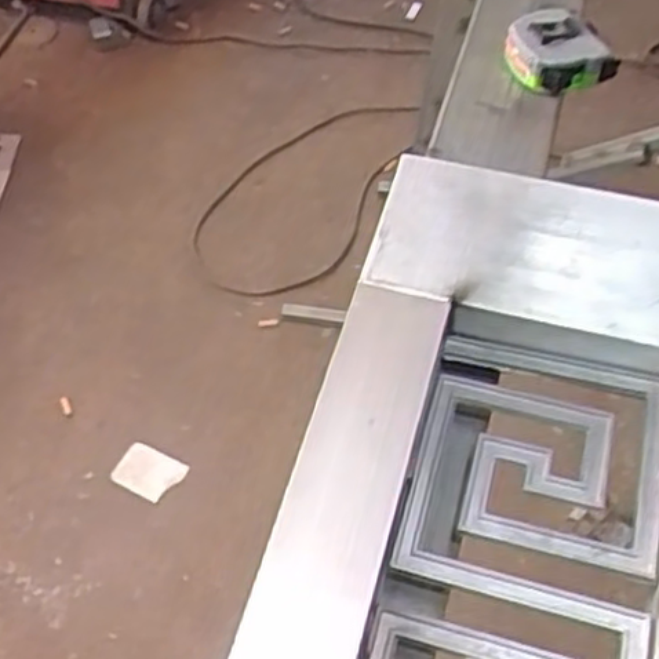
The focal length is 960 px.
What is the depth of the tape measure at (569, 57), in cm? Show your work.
Edge pixels: (503, 59), (620, 59)
True size ≈ 8.3 cm
Size in the image = 620 - 503 = 117 px
Depth = focal length × true size / size in the image = 960 × 8.3 / 117 = 68.1 cm
